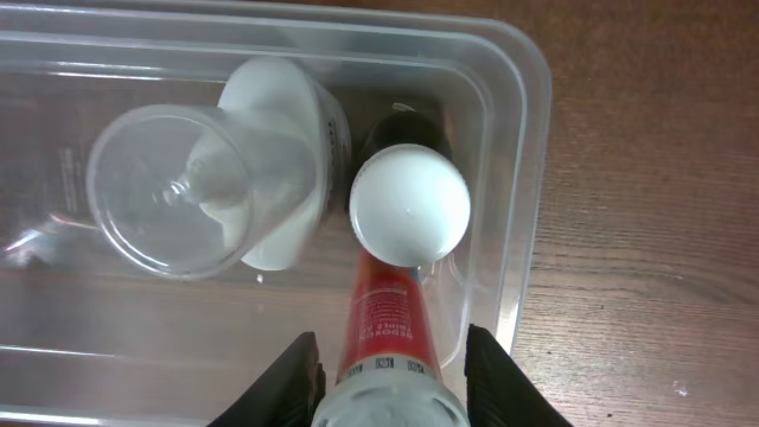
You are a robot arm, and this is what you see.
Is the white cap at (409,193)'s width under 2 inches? yes
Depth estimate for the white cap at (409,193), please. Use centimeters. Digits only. 9.2
